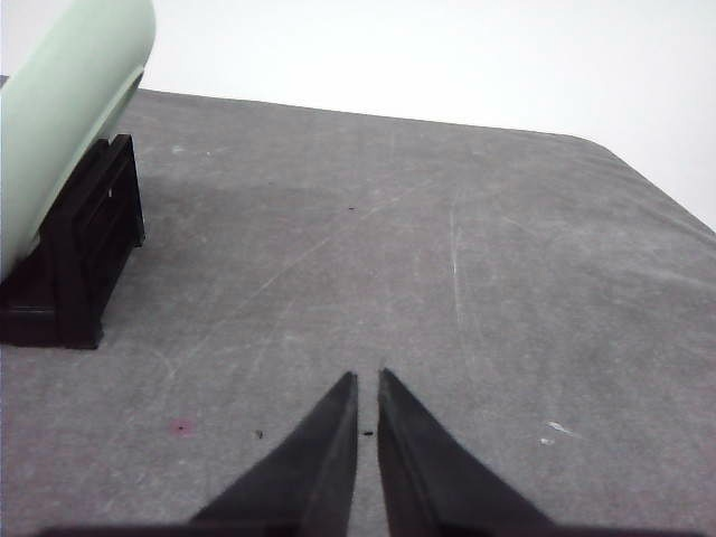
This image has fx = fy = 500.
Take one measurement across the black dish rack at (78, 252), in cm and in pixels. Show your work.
Physical size ≈ 13.8 cm
Edge pixels: (34, 347), (126, 135)
Size in pixels = sqrt((126 - 34)^2 + (347 - 135)^2) = 231 px
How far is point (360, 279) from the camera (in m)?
0.362
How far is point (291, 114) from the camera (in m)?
0.653
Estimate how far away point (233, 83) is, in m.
0.656
